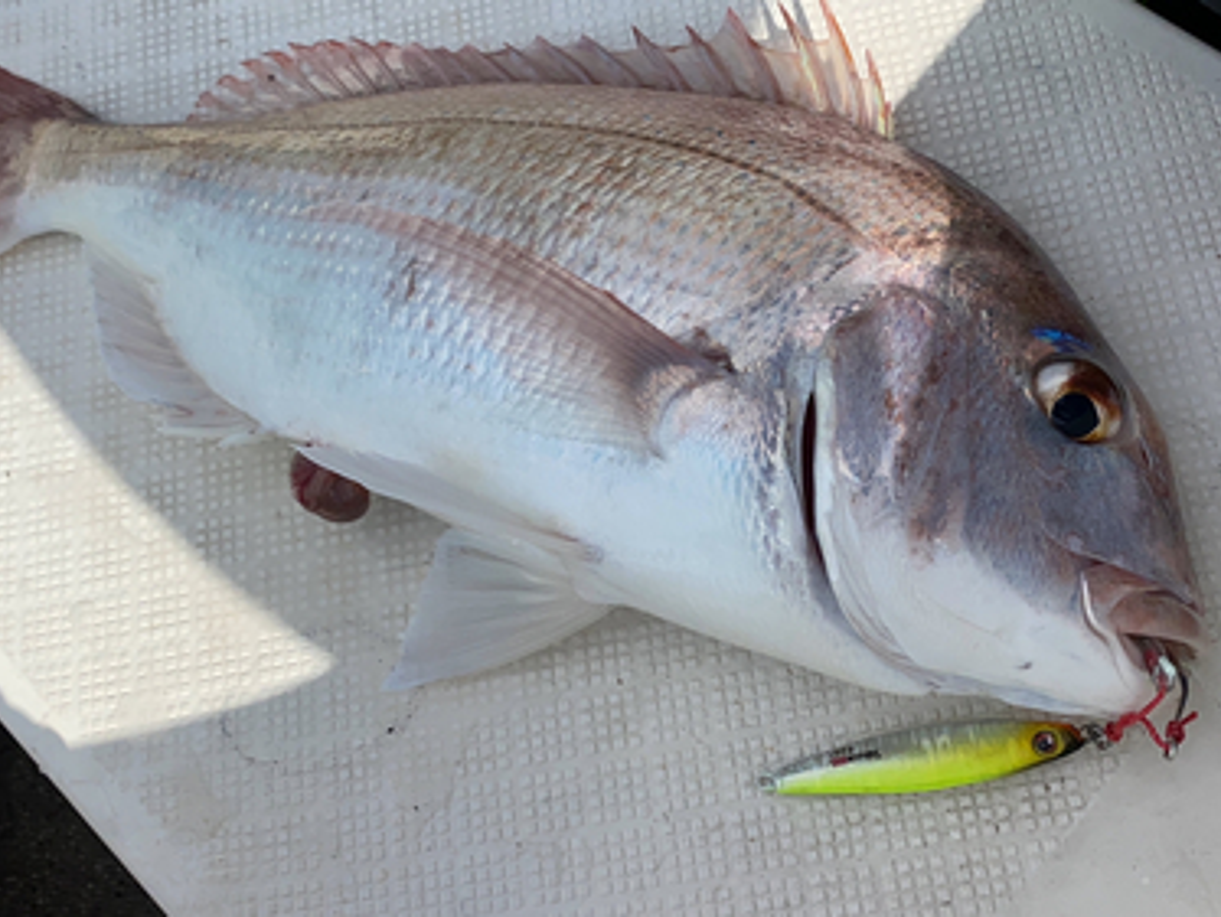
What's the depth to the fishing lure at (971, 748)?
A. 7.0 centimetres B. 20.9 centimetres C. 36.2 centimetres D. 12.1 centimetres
C
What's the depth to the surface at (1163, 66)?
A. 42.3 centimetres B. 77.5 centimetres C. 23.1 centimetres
A
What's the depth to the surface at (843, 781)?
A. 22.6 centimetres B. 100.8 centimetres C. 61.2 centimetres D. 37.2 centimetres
D
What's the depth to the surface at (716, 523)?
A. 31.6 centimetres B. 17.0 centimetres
A
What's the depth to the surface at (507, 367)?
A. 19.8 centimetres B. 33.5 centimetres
B
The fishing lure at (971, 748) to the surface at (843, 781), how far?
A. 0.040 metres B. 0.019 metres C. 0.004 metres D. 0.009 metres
A
